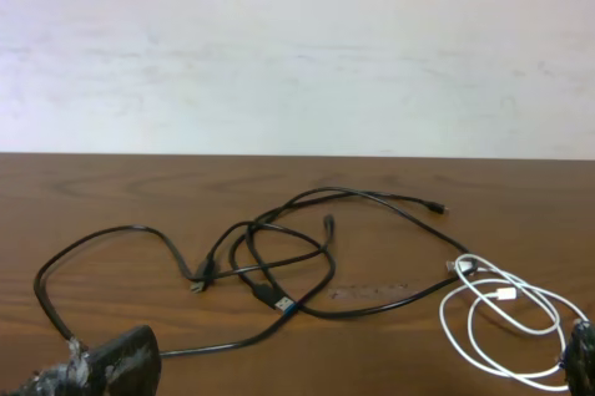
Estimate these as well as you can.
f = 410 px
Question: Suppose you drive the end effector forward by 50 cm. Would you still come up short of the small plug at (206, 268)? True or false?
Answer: false

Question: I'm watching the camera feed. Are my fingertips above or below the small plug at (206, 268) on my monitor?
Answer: below

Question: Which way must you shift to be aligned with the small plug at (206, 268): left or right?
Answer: left

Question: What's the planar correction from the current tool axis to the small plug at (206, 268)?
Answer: left: 13.8 cm, then down: 12.2 cm

